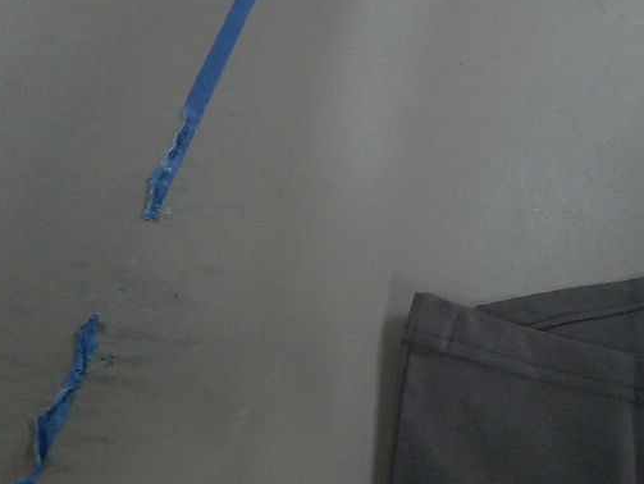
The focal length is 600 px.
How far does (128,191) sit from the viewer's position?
26.1 centimetres

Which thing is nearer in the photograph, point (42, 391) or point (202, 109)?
point (42, 391)

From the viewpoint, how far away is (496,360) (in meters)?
0.25

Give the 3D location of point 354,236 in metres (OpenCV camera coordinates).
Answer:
(0.014, -0.003, 0.268)

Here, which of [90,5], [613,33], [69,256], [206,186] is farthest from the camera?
[613,33]

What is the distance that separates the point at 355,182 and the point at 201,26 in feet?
0.38

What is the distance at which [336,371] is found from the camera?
242 millimetres

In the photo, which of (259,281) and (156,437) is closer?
(156,437)

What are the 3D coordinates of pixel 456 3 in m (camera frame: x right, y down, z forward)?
(0.078, -0.139, 0.339)

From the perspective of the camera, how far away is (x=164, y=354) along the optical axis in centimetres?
23.5

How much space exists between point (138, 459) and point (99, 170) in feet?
0.40

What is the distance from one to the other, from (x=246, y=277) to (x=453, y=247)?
0.313ft

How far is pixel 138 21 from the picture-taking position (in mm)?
300

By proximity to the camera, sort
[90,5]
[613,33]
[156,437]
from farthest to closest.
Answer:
[613,33] → [90,5] → [156,437]

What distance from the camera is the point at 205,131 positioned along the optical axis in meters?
0.28

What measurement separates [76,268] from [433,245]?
15.2 cm

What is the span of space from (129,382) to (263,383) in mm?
49

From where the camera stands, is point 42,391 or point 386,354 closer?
point 42,391

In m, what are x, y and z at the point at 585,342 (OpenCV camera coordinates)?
(0.118, 0.045, 0.261)

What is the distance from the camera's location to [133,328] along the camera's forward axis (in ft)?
0.78

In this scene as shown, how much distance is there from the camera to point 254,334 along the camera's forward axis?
0.798 ft

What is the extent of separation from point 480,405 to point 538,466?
0.03m

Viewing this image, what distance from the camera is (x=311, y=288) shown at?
0.26 m
